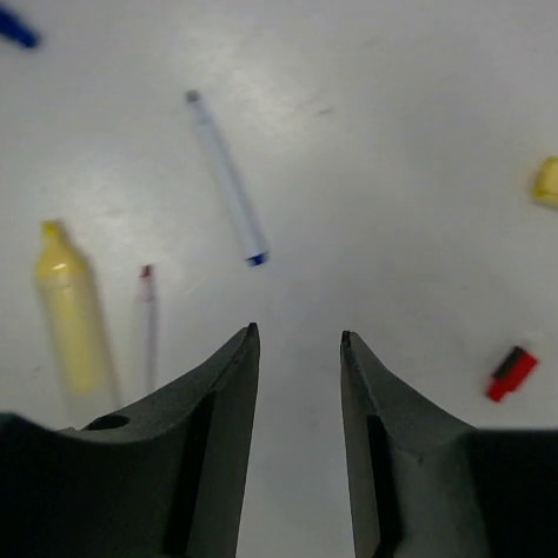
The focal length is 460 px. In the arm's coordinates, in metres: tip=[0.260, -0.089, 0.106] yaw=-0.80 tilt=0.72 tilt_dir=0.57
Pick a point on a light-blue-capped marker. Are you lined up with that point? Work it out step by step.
Light-blue-capped marker: pixel (211, 144)
Where the gripper would land, going straight down: (277, 285)
Offset right in the picture ~ -0.032 m
Offset up in the picture ~ 0.073 m
Picture right, in the arm's axes = (cos(yaw), sin(yaw)) = (cos(-0.80), sin(-0.80)) = (0.697, -0.717)
Picture up, in the arm's axes = (-sin(yaw), cos(yaw)) = (0.717, 0.697)
Move = offset right * picture right + offset up * picture up = -0.032 * (0.697, -0.717) + 0.073 * (0.717, 0.697) = (0.030, 0.074) m
Target = tip + move = (0.260, -0.089) + (0.030, 0.074) = (0.290, -0.015) m
Distance to move = sqrt(0.030**2 + 0.074**2) = 0.080 m
Lined up (within 0.02 m)? 0.080 >= 0.02, so no
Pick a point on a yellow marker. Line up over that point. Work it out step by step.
Yellow marker: pixel (62, 270)
Where the gripper would land, going straight down: (277, 285)
Offset right in the picture ~ -0.107 m
Offset up in the picture ~ 0.010 m
Picture right, in the arm's axes = (cos(yaw), sin(yaw)) = (cos(-0.80), sin(-0.80)) = (0.697, -0.717)
Picture up, in the arm's axes = (-sin(yaw), cos(yaw)) = (0.717, 0.697)
Move = offset right * picture right + offset up * picture up = -0.107 * (0.697, -0.717) + 0.010 * (0.717, 0.697) = (-0.067, 0.084) m
Target = tip + move = (0.260, -0.089) + (-0.067, 0.084) = (0.193, -0.005) m
Distance to move = sqrt((-0.067)**2 + 0.084**2) = 0.107 m
Lined up to begin with (within 0.02 m)? 0.107 >= 0.02, so no
